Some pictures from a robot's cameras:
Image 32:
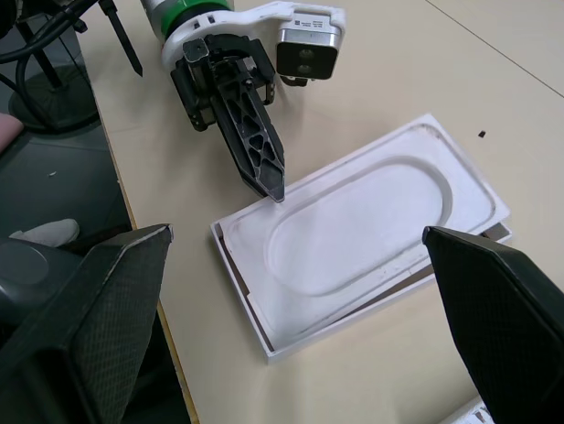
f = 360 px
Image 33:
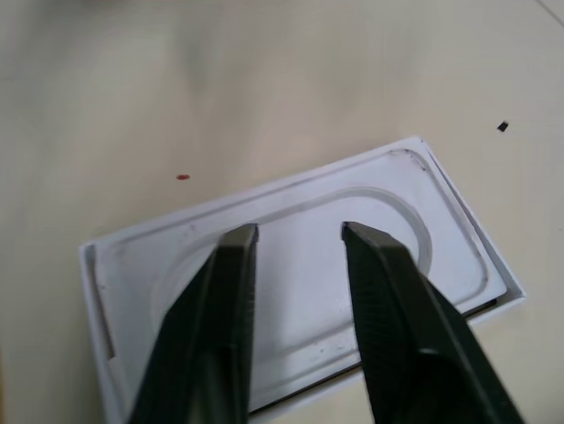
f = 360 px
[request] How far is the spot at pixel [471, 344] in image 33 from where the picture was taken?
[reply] 2.4 inches.
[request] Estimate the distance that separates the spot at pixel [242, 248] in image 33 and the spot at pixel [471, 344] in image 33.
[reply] 1.8 inches.
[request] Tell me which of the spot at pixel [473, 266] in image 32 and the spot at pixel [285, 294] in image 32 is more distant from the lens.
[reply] The spot at pixel [285, 294] in image 32.
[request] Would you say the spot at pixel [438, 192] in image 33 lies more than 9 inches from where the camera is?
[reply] No.
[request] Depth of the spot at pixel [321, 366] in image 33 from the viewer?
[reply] 4.9 inches.
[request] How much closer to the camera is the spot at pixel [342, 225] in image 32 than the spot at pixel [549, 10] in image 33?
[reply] 2.2 inches.
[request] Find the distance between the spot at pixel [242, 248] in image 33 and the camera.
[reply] 3.0 inches.
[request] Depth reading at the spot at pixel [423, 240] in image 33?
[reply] 6.2 inches.
